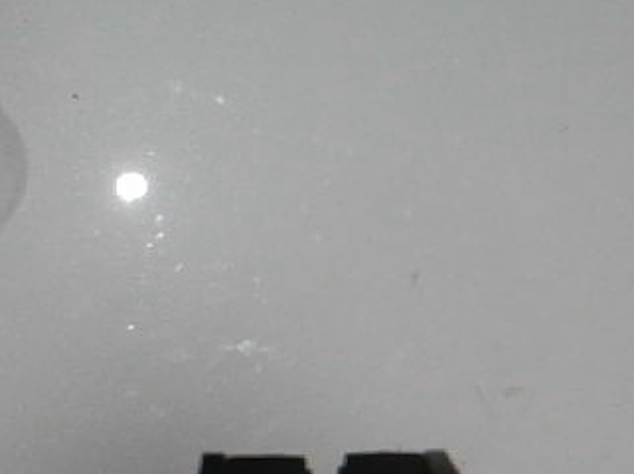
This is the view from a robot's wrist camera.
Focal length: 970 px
the surface at (x=550, y=68) to the surface at (x=141, y=469) dist - 0.26m
the surface at (x=473, y=72) to the surface at (x=101, y=441) dist - 0.24m
the surface at (x=356, y=164) to the surface at (x=155, y=431) dist - 0.15m
distance camera to the surface at (x=550, y=68) - 0.46m
the surface at (x=101, y=441) range from camera - 0.38m
